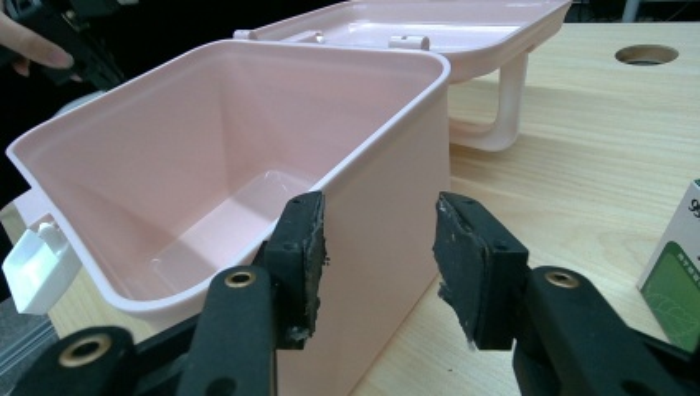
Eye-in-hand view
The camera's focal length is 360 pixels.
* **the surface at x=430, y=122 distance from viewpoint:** 6 inches
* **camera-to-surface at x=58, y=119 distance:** 9 inches
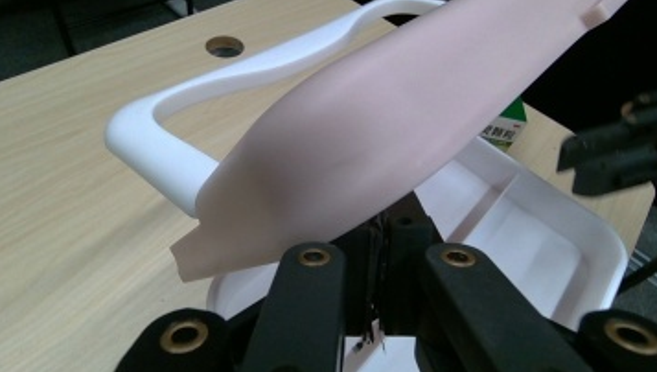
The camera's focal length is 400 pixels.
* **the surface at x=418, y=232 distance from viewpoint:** 3 inches
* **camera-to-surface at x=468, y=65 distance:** 3 inches
